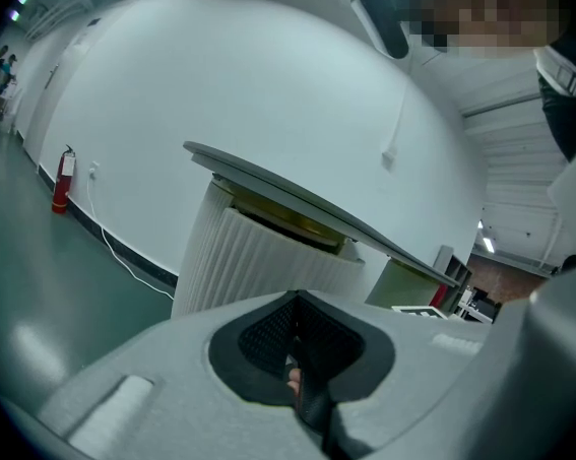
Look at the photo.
From the camera's point of view, is pixel (416, 201) or pixel (441, 253) farther away?
Pixel (441, 253).
From the camera's point of view, is pixel (384, 303) or pixel (164, 237) farther away?
Pixel (164, 237).
Distance of pixel (200, 96) relative to pixel (441, 253)?
224.7 cm.
How far does pixel (416, 201) sit from pixel (164, 237)?
169.6 cm.
Any idea how far pixel (384, 303) is from pixel (248, 86)?
129.3 cm.
For this image, determine the depth of pixel (248, 86).
63.3 cm.
